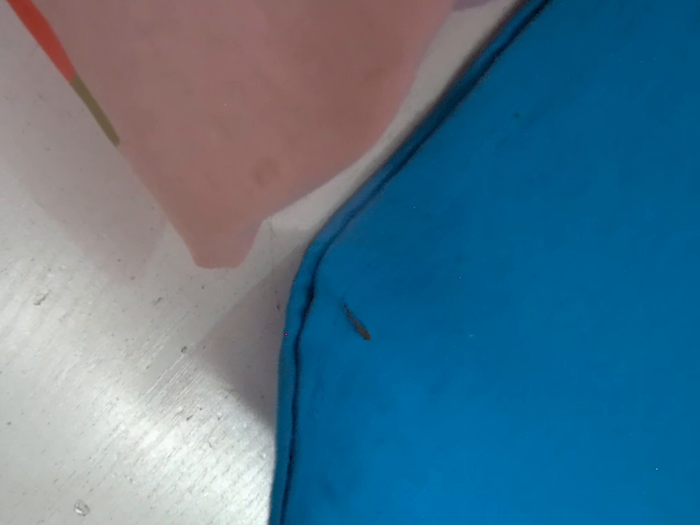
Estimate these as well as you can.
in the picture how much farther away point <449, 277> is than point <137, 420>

2.1 cm.

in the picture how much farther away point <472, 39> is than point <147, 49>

7.7 cm.

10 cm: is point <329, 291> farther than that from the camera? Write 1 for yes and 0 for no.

1

